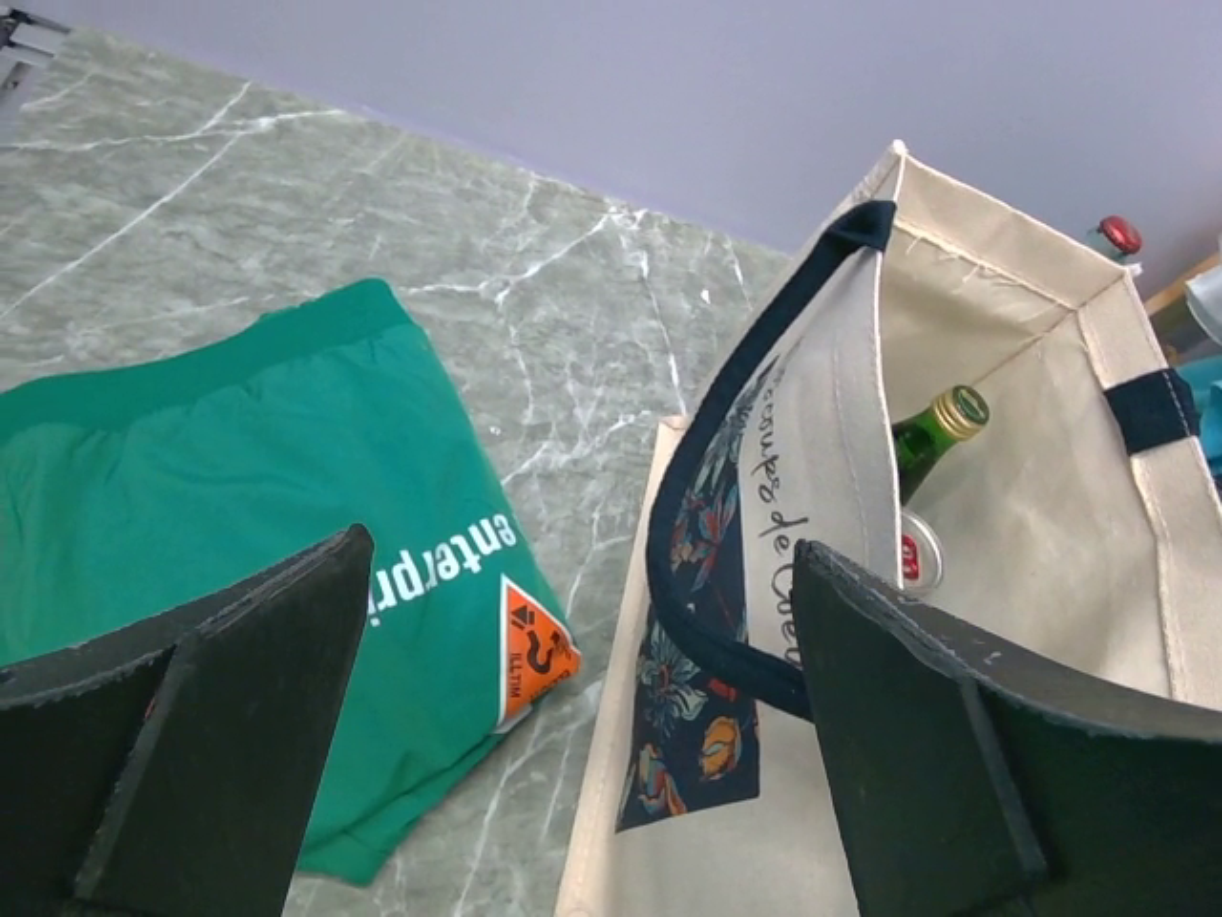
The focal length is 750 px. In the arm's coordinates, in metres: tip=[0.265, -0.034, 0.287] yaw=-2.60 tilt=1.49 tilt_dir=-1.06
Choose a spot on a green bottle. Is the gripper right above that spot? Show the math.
Green bottle: at (957, 415)
Going straight down, the gripper lands at: (384, 780)
Error right in the image ~ 0.240 m
Error up in the image ~ 0.176 m
Image right, in the arm's axes = (cos(yaw), sin(yaw)) = (cos(-2.60), sin(-2.60)) = (-0.857, -0.516)
Image up, in the arm's axes = (-sin(yaw), cos(yaw)) = (0.516, -0.857)
Move = error right * image right + error up * image up = 0.240 * (-0.857, -0.516) + 0.176 * (0.516, -0.857) = (-0.115, -0.275) m
New position = tip + move = (0.265, -0.034) + (-0.115, -0.275) = (0.150, -0.309) m
Length of the move = sqrt((-0.115)**2 + (-0.275)**2) = 0.298 m
Lined up (within 0.02 m)? 0.298 >= 0.02, so no
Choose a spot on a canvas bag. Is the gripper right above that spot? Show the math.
Canvas bag: at (1083, 545)
Going straight down, the gripper lands at: (384, 780)
Error right in the image ~ 0.282 m
Error up in the image ~ 0.102 m
Image right, in the arm's axes = (cos(yaw), sin(yaw)) = (cos(-2.60), sin(-2.60)) = (-0.857, -0.516)
Image up, in the arm's axes = (-sin(yaw), cos(yaw)) = (0.516, -0.857)
Move = error right * image right + error up * image up = 0.282 * (-0.857, -0.516) + 0.102 * (0.516, -0.857) = (-0.189, -0.233) m
New position = tip + move = (0.265, -0.034) + (-0.189, -0.233) = (0.076, -0.267) m
Length of the move = sqrt((-0.189)**2 + (-0.233)**2) = 0.300 m
Lined up (within 0.02 m)? 0.300 >= 0.02, so no
